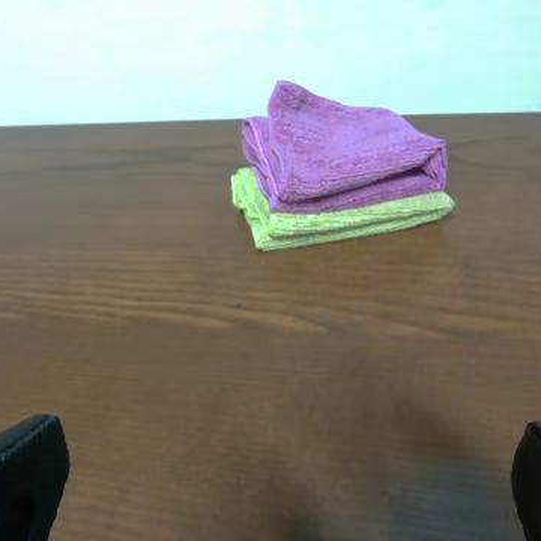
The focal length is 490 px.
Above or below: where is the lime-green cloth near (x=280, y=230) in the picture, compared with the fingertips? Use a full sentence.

In the picture, the lime-green cloth near (x=280, y=230) is above the fingertips.

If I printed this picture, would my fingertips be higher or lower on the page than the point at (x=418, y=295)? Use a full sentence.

In the picture, the fingertips appear lower than the point at (x=418, y=295).

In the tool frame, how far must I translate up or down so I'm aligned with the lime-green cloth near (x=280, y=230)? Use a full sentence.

The gripper's vertical error to the lime-green cloth near (x=280, y=230), expressed in its own frame, is 0.06 m down.

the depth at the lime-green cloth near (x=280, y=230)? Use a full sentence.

The lime-green cloth near (x=280, y=230) sits 0.37 m from the camera.

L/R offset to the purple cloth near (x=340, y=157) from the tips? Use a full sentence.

I need to move sideways to line up with the purple cloth near (x=340, y=157), and the move is 0.04 m right.

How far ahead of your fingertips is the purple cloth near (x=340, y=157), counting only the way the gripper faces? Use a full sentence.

The gripper's remaining advance to be level with the purple cloth near (x=340, y=157) is 0.29 m.

